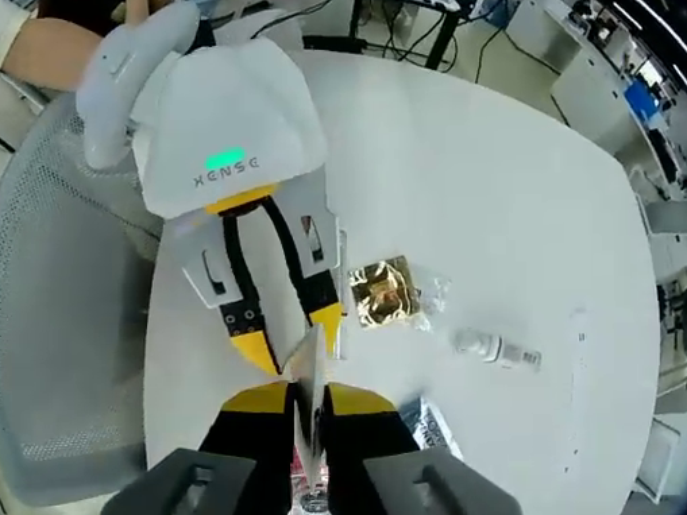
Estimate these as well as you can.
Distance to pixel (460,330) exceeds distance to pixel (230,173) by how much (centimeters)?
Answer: 22.5
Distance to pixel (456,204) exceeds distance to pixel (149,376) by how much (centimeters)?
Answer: 12.4
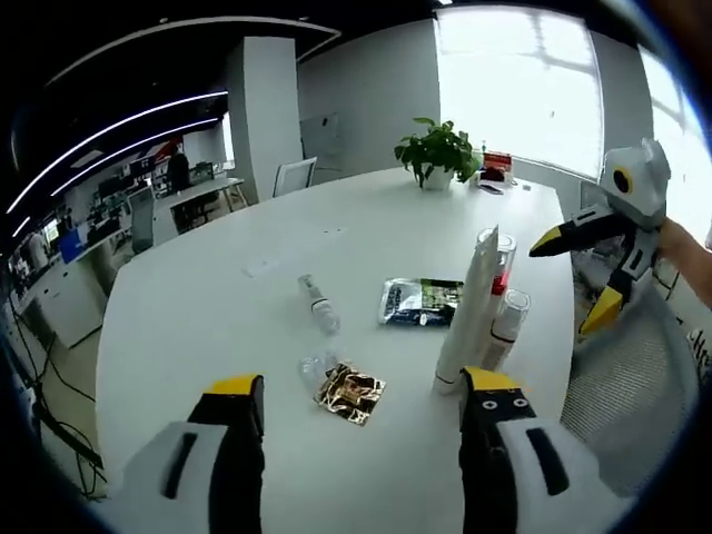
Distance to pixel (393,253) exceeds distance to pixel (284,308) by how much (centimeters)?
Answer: 13.7
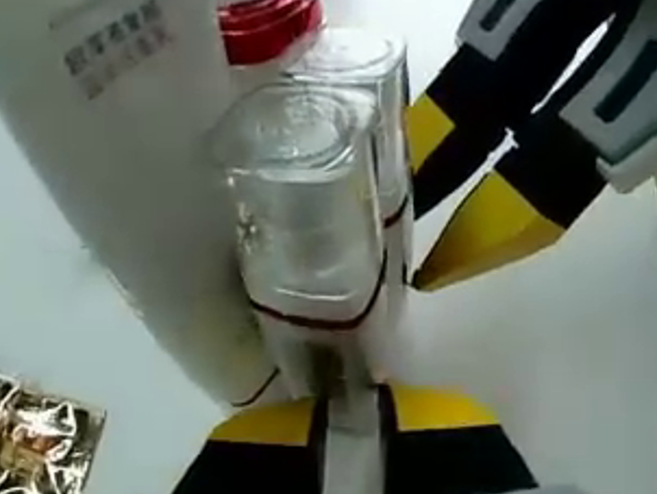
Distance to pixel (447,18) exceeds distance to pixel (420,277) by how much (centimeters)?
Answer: 26.6
